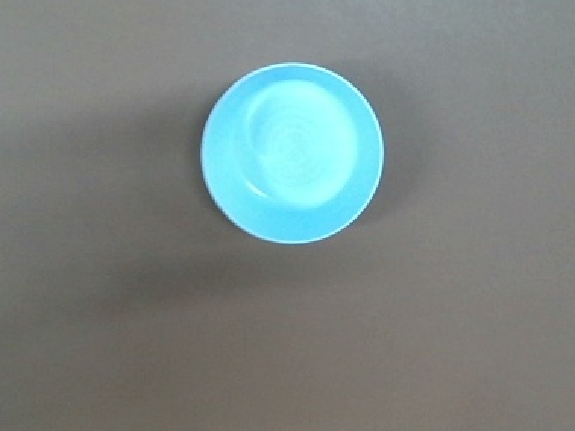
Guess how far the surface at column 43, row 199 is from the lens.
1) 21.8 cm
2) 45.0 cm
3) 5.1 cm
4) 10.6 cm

2) 45.0 cm

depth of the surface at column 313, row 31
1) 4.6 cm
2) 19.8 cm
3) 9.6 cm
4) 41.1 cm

4) 41.1 cm

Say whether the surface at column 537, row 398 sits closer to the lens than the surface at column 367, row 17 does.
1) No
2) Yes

1) No

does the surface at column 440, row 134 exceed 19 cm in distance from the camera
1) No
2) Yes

2) Yes

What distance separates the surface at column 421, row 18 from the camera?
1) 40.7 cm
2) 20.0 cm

1) 40.7 cm

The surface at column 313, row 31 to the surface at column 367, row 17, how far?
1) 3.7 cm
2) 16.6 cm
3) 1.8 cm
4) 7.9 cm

1) 3.7 cm

